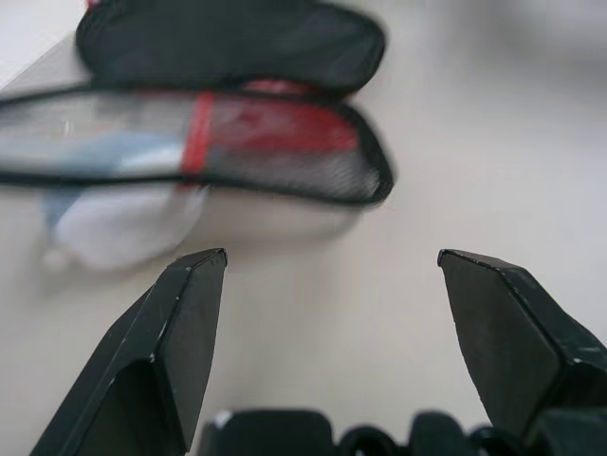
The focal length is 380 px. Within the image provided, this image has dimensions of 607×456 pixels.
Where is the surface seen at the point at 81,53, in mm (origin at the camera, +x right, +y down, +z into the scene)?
(-191, -151, 317)

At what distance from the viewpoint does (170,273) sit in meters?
0.076

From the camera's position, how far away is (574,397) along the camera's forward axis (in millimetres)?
60

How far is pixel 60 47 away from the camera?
0.339 m

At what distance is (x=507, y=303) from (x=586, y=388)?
0.058 feet

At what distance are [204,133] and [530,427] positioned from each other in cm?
20.2

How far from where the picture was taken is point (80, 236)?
0.172 metres

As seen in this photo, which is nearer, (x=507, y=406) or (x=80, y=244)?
(x=507, y=406)

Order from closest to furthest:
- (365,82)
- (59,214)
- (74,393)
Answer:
(74,393) < (59,214) < (365,82)

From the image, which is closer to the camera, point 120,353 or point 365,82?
point 120,353

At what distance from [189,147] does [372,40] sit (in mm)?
183

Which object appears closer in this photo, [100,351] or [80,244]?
[100,351]

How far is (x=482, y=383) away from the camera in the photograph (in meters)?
0.079

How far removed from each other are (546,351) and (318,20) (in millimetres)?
319

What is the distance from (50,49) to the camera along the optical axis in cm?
33.9

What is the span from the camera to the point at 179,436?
0.065m

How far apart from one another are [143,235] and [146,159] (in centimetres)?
3.7

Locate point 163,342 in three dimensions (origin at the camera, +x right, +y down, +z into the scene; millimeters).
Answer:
(-23, 18, 61)

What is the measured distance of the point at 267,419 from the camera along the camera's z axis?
0.183ft

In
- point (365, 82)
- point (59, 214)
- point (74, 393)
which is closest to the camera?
point (74, 393)

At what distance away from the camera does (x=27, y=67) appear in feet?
1.075

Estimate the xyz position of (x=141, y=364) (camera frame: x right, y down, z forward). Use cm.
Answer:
(-2.5, 2.1, 5.8)

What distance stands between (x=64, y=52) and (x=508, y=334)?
1.328ft
